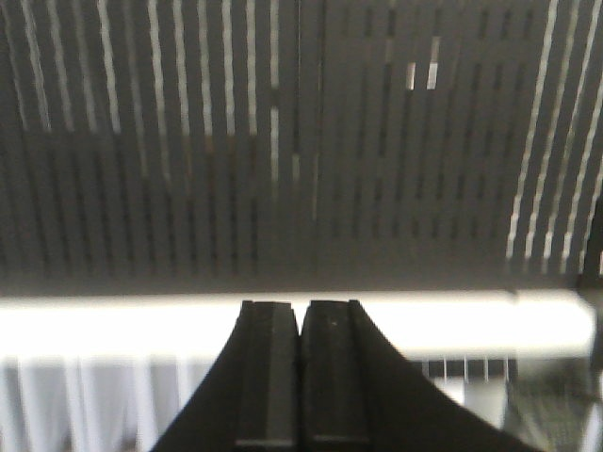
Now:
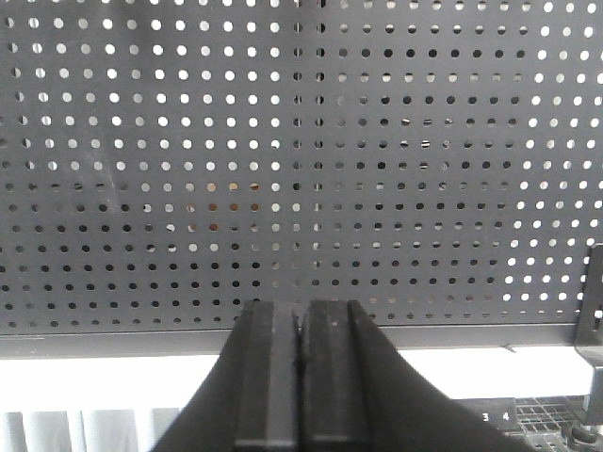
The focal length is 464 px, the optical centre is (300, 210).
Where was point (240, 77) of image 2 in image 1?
[237, 8]
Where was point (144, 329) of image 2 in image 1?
[141, 282]
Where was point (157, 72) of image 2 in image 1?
[150, 6]
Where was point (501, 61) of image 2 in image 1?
out of view
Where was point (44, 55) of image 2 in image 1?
out of view
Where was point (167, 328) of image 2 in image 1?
[164, 281]
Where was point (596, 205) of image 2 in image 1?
out of view
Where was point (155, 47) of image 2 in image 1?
out of view
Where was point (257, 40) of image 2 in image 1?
out of view
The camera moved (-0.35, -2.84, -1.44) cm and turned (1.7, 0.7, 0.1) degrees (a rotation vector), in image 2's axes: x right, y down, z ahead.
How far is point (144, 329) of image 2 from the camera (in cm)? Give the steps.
Same point in image 1: (141, 282)
Lens distortion: small
Without the rotation = (141, 282) rotated by (-1.7, -0.7, -0.1) degrees = (134, 297)
Disparity in y = 297 − 329 = -32 px
Pixels from centre = 297 − 210 = 87 px
Depth = (focal length × move down − pixels from centre × move ahead) / disparity = (464 × (-2.84) − 87 × (-1.44)) / (-32) = (-1317.76 − (-125.28)) / (-32) = -1192.48 / (-32) = 37.3 cm
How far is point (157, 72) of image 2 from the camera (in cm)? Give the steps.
Same point in image 1: (150, 6)
Lens distortion: small
Without the rotation = (150, 6) rotated by (-1.7, -0.7, -0.1) degrees = (145, 22)
Disparity in y = 22 − 72 = -50 px
Pixels from centre = 22 − 210 = -188 px
Depth = (focal length × move down − pixels from centre × move ahead) / disparity = (464 × (-2.84) − (-188) × (-1.44)) / (-50) = (-1317.76 − 270.72) / (-50) = -1588.48 / (-50) = 31.8 cm
